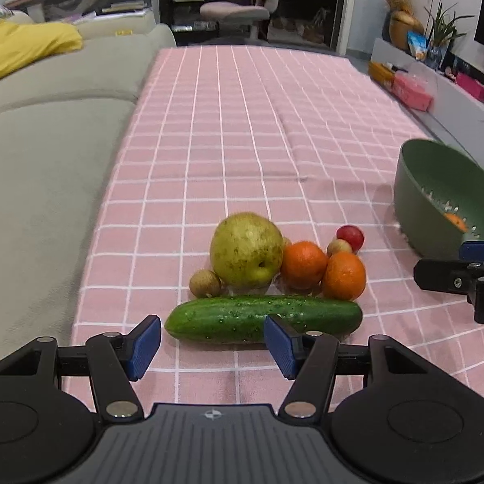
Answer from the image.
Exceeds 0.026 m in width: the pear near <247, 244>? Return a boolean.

true

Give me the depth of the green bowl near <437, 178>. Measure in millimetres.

around 343 mm

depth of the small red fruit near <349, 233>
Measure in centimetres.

around 29.0 cm

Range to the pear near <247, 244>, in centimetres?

around 23.1 cm

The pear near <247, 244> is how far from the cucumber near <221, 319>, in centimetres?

around 6.0 cm

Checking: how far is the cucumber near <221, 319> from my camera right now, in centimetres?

around 21.9 cm

